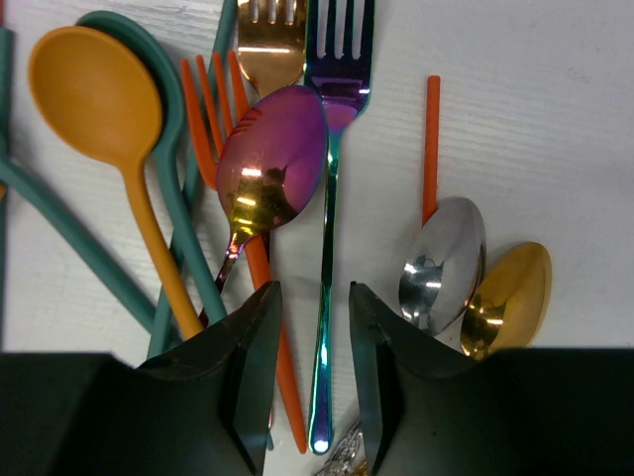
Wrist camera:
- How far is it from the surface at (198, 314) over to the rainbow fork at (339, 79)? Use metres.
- ~0.111 m.
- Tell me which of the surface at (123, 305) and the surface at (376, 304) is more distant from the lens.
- The surface at (123, 305).
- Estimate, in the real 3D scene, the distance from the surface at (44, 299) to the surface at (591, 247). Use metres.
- ~0.230 m.
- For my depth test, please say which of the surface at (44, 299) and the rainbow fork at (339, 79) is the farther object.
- The surface at (44, 299).
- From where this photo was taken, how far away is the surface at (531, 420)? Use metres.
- ~0.039 m.
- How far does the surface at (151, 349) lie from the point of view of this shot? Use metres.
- ~0.169 m.
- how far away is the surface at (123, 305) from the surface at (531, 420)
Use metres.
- ~0.167 m.
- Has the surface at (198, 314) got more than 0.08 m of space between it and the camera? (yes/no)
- Yes.
